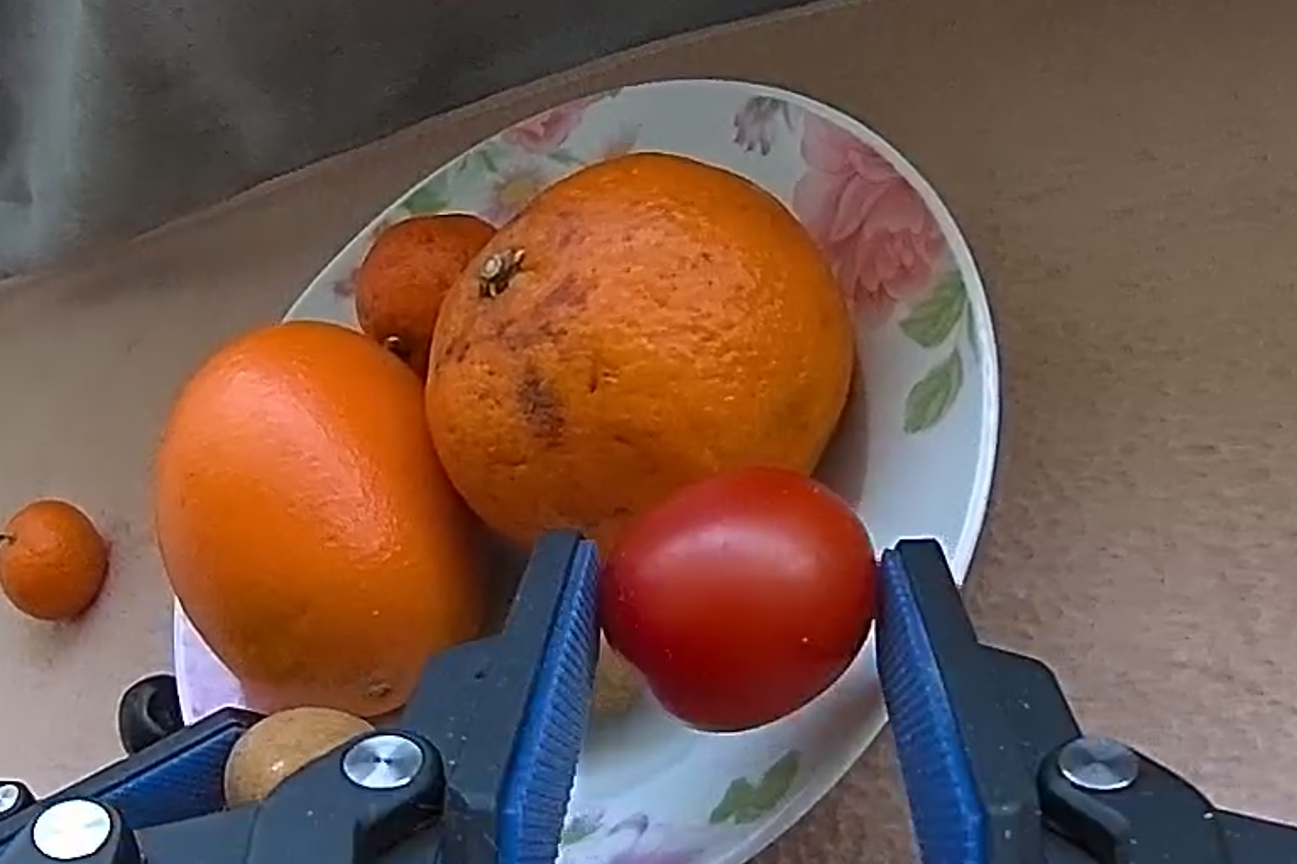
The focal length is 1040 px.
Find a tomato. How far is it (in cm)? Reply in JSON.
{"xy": [741, 596], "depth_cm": 11.1}
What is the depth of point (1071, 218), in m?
0.191
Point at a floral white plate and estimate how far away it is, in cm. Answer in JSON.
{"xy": [667, 810], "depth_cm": 14.0}
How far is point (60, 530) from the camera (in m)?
0.259
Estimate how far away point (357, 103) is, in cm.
27.8
